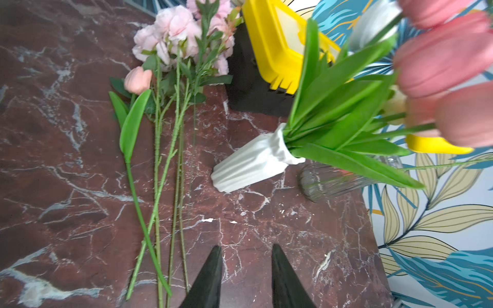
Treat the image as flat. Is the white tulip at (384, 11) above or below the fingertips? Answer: above
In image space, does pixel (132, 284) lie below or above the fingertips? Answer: below
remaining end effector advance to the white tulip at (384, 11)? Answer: 12.5 cm
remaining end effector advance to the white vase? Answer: 14.1 cm
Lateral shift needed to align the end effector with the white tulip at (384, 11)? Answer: 12.1 cm right
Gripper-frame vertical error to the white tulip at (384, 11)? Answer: 12.4 cm up
